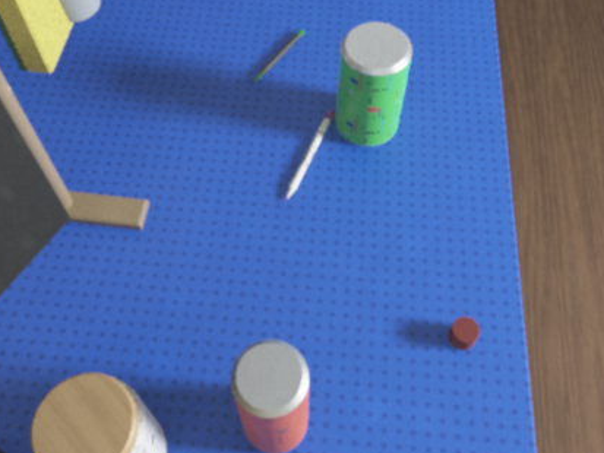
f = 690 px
| depth separation pixel column 98, row 439 to the can near column 372, row 82 (meters) | 0.151 |
| deeper object, the pen near column 309, row 154 vs the sponge near column 29, row 12 | pen |
| pixel column 144, row 129 distance from viewpoint (meters) | 0.734 |
| estimated 3D distance, pixel column 378, row 69 to the sponge near column 29, row 12 (meters) | 0.300 |
| pixel column 502, row 176 distance to camera (meters) | 0.708 |
| pixel column 291, row 412-pixel column 378, row 69 closer to camera | pixel column 291, row 412 |
